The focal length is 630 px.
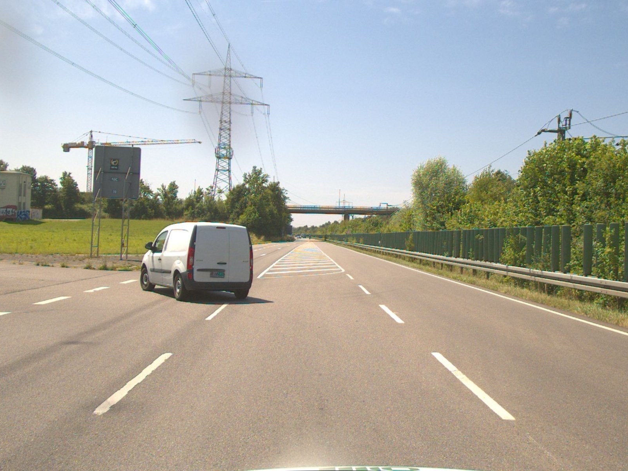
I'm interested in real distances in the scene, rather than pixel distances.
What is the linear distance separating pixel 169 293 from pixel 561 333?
10.1 meters

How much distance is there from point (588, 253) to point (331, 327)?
26.2 ft

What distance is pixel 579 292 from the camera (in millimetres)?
15466

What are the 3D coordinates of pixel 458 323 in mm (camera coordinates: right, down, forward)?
(2649, 1537, 11520)

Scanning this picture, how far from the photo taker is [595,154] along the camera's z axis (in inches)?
859

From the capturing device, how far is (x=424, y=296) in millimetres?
16818

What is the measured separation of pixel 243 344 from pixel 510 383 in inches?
152

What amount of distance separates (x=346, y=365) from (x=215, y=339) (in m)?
2.55

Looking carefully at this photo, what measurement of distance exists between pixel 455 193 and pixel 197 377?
40607 mm

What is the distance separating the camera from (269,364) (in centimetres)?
767

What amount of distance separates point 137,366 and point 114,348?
128 centimetres

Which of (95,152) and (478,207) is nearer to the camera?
(95,152)

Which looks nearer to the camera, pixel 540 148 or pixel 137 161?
pixel 540 148

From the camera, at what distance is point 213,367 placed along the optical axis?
7.42m

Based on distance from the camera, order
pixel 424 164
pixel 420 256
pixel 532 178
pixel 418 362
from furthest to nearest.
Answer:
pixel 424 164 → pixel 420 256 → pixel 532 178 → pixel 418 362

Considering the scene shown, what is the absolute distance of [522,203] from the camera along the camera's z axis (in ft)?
88.8

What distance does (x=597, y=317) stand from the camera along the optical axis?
12792 mm

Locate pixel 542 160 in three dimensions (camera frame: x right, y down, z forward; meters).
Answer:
(8.96, -2.79, 24.56)

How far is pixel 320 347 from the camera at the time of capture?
29.0ft

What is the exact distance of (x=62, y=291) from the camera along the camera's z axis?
1655cm

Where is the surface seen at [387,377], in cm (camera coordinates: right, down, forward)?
(81, 150, 701)

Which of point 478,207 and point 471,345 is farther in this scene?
point 478,207

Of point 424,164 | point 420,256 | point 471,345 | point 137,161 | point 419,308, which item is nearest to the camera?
point 471,345
